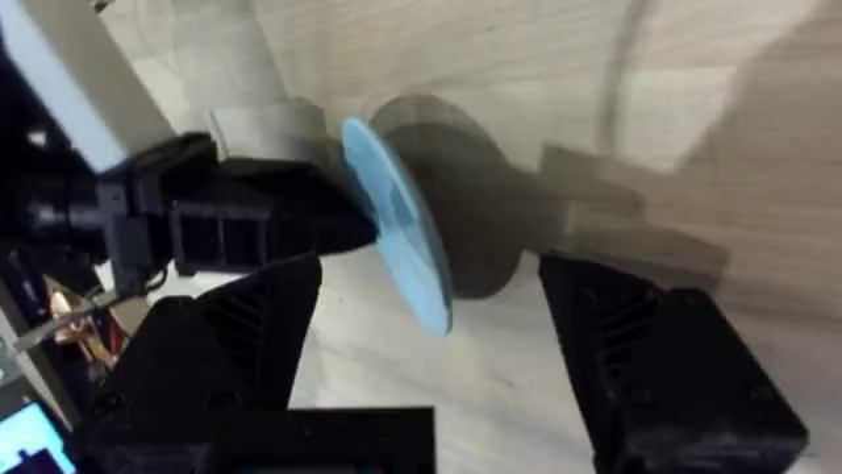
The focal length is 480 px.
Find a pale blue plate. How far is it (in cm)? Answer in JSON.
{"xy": [390, 198], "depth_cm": 24.4}
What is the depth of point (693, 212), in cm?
17.7
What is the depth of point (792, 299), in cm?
16.7
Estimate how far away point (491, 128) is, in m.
0.217
